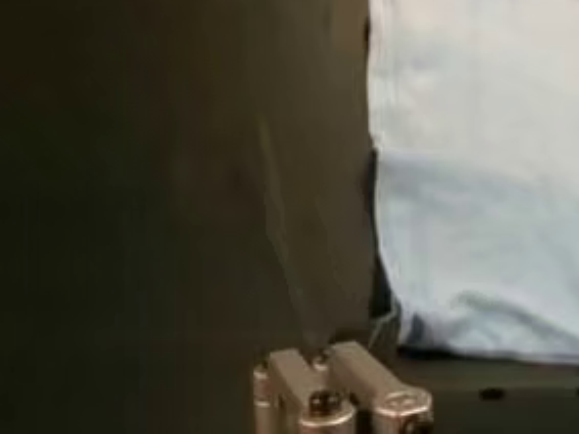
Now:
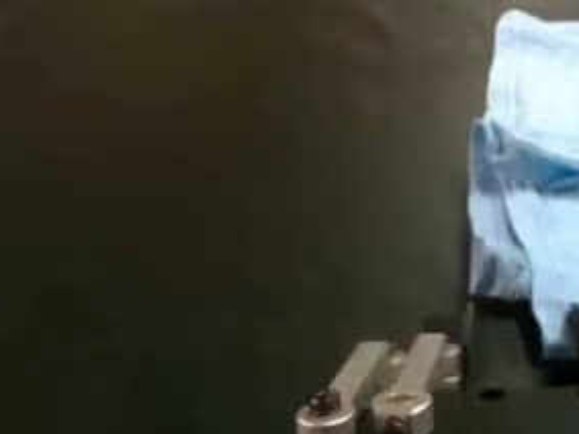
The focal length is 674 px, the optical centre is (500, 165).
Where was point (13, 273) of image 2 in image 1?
out of view
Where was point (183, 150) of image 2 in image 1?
out of view
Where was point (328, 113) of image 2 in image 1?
out of view
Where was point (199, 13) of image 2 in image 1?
out of view
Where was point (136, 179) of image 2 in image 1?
out of view
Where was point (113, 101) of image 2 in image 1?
out of view
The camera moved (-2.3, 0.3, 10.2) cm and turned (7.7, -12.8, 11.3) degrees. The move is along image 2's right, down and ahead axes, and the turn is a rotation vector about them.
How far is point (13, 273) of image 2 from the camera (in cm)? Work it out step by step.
In image 1: out of view, so can't triangulate
Depth by eye ≈ 24.4 cm
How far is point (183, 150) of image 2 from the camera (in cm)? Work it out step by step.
In image 1: out of view, so can't triangulate
Depth by eye ≈ 31.9 cm
